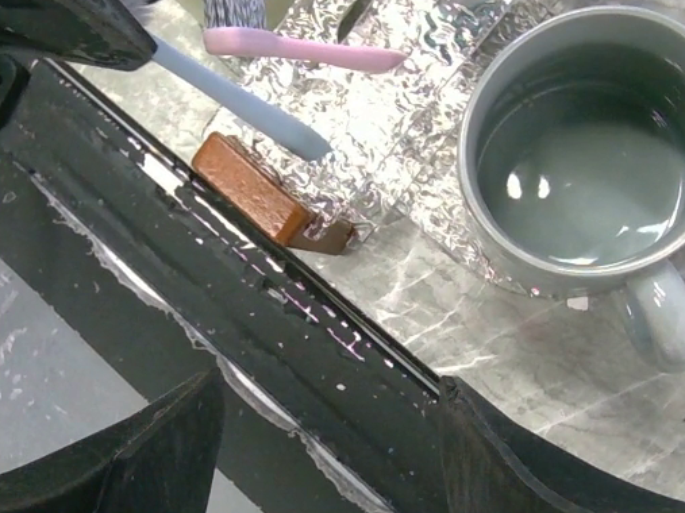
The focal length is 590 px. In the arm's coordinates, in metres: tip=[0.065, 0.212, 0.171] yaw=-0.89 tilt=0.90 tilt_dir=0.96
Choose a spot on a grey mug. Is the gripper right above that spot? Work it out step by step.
Grey mug: pixel (599, 31)
Going straight down, the gripper lands at: (443, 342)
Gap right in the picture ≈ 0.070 m
Gap up in the picture ≈ 0.116 m
Picture right, in the arm's axes = (cos(yaw), sin(yaw)) = (cos(-0.89), sin(-0.89)) = (0.629, -0.777)
Picture up, in the arm's axes = (-sin(yaw), cos(yaw)) = (0.777, 0.629)
Move = gap right * picture right + gap up * picture up = 0.070 * (0.629, -0.777) + 0.116 * (0.777, 0.629) = (0.134, 0.019) m
Goal = tip + move = (0.065, 0.212) + (0.134, 0.019) = (0.199, 0.231) m
Distance to move = sqrt(0.134^2 + 0.019^2) = 0.135 m
Lined up (within 0.02 m)? 0.135 >= 0.02, so no
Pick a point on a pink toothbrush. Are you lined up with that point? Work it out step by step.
Pink toothbrush: pixel (230, 41)
Going straight down, the gripper lands at: (443, 342)
Gap right in the picture ≈ -0.015 m
Gap up in the picture ≈ 0.080 m
Picture right, in the arm's axes = (cos(yaw), sin(yaw)) = (cos(-0.89), sin(-0.89)) = (0.629, -0.777)
Picture up, in the arm's axes = (-sin(yaw), cos(yaw)) = (0.777, 0.629)
Move = gap right * picture right + gap up * picture up = -0.015 * (0.629, -0.777) + 0.080 * (0.777, 0.629) = (0.053, 0.062) m
Goal = tip + move = (0.065, 0.212) + (0.053, 0.062) = (0.118, 0.274) m
Distance to move = sqrt(0.053^2 + 0.062^2) = 0.082 m
Lined up (within 0.02 m)? 0.082 >= 0.02, so no
